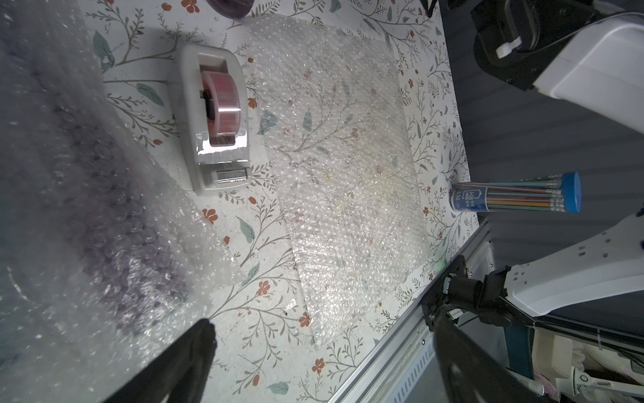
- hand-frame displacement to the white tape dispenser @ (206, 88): Left by 9.3cm, up by 8.2cm, forward by 13.9cm
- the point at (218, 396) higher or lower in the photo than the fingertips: Lower
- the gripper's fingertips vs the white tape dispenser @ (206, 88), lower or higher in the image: Lower
